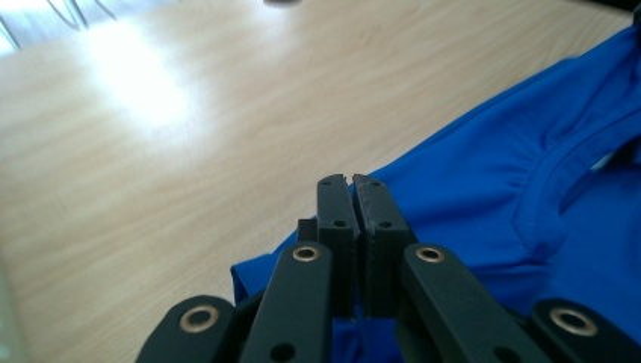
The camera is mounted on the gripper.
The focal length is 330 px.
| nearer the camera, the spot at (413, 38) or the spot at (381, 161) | the spot at (381, 161) |
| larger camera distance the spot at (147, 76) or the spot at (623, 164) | the spot at (147, 76) |
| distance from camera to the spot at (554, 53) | 31.4 cm |
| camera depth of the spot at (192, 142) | 23.4 cm |
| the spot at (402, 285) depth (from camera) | 7.4 cm |
